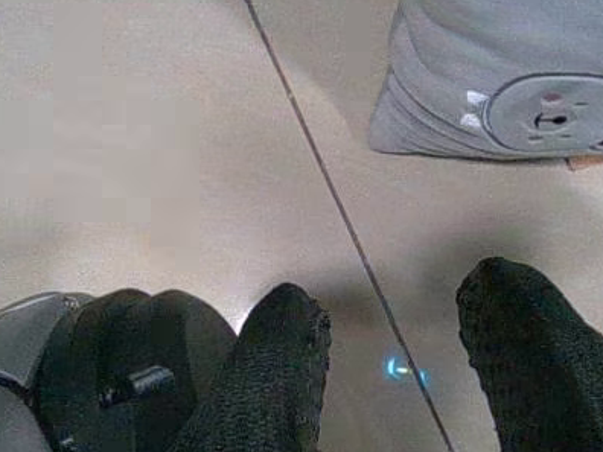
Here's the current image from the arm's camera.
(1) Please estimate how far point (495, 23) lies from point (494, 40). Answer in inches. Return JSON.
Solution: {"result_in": 0.4}
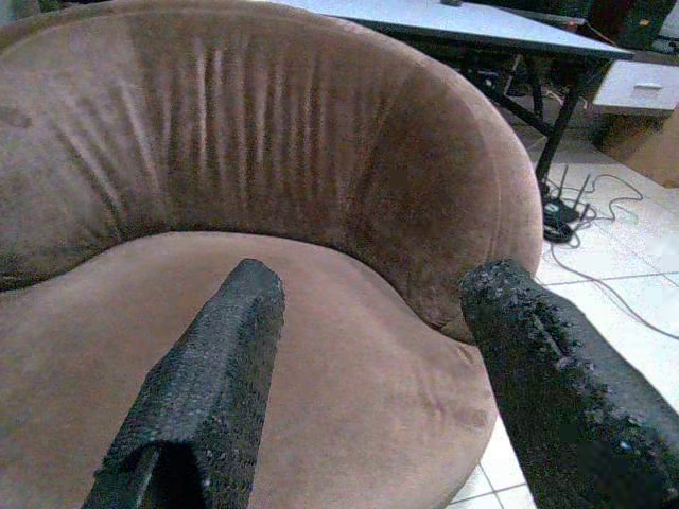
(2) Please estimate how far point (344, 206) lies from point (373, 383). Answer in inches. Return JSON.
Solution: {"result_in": 12.9}
